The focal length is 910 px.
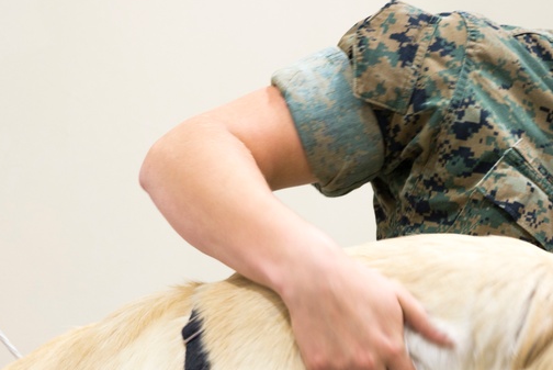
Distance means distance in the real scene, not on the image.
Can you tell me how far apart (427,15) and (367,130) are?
0.18m

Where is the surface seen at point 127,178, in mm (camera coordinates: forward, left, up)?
(1903, 301, 13)

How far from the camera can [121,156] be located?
1.89m

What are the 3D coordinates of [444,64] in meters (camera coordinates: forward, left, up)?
(1.15, -0.22, 0.16)

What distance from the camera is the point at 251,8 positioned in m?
2.08

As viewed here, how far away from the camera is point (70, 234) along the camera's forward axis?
183 cm

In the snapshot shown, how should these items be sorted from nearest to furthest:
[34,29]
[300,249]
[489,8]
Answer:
1. [300,249]
2. [34,29]
3. [489,8]

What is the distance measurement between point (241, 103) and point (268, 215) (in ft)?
0.80

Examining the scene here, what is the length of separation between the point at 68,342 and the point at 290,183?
0.33m

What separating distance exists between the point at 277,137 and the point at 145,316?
0.27 meters

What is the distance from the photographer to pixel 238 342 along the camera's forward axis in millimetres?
967

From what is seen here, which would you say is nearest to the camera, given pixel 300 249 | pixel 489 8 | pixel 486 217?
pixel 300 249

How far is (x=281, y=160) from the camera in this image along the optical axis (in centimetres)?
114

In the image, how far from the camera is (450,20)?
118cm

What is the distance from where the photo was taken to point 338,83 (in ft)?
3.78

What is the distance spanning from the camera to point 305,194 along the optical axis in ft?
7.06

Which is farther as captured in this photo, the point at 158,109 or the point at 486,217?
the point at 158,109

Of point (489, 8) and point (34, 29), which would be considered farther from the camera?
point (489, 8)

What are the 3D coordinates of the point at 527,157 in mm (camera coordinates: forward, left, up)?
(1138, -322, 36)

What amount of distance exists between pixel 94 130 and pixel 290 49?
1.70 feet

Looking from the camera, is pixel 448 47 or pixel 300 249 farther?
pixel 448 47

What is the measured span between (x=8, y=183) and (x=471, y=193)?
3.24 ft

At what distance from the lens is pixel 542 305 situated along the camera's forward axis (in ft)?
3.03
